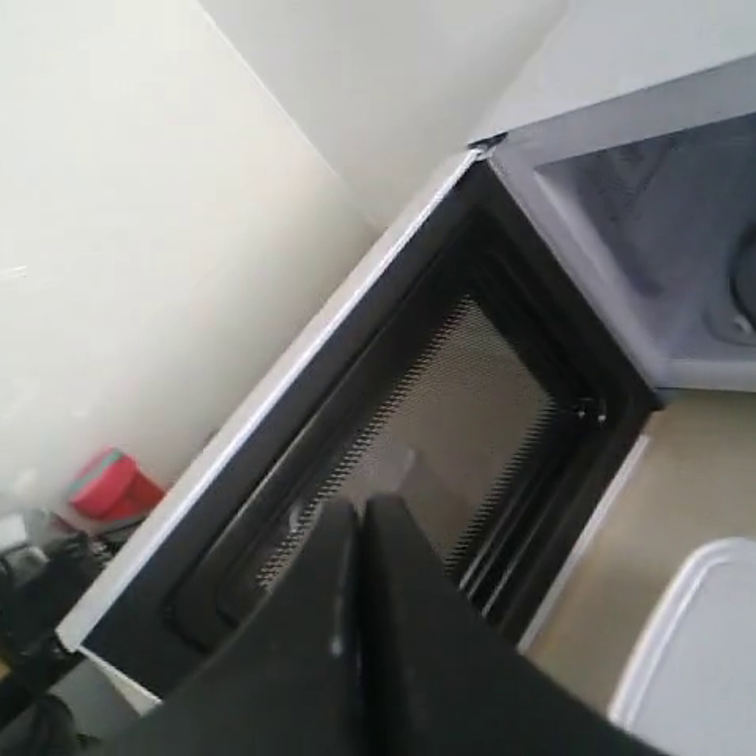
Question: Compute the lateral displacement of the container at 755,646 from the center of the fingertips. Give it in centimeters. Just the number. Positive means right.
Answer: 18.4

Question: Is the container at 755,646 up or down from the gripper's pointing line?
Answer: down

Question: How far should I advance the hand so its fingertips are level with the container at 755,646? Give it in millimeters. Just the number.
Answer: 188

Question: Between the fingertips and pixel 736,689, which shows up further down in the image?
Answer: pixel 736,689

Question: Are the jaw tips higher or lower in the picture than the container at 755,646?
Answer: higher

